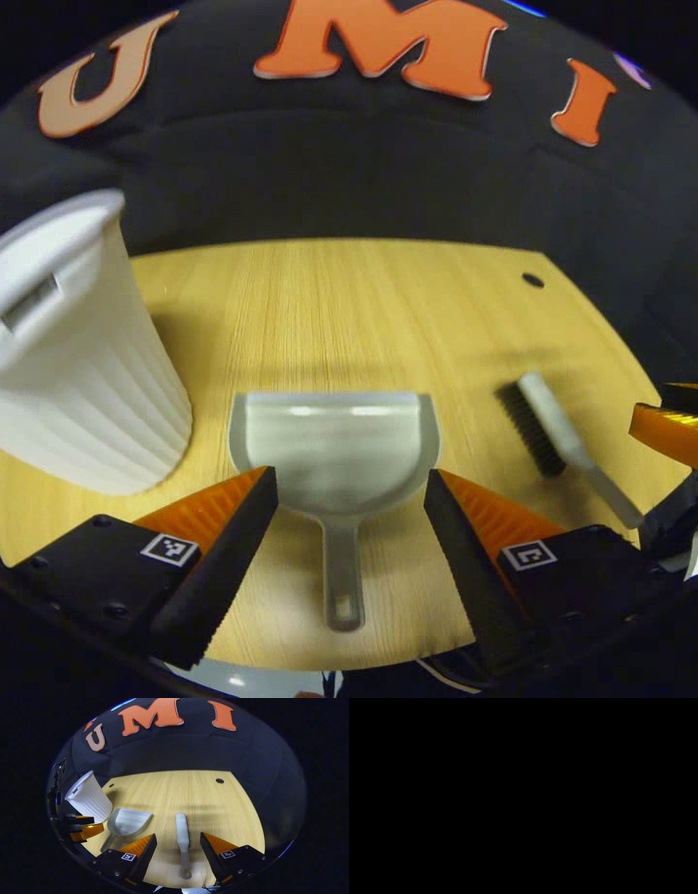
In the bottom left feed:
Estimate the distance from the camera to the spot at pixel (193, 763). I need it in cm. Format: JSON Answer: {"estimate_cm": 43.0}
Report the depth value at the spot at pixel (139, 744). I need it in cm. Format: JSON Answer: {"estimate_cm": 34.1}
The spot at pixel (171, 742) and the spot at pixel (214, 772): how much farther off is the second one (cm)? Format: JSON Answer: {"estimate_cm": 12.7}
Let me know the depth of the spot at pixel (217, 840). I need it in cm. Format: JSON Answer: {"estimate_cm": 9.8}
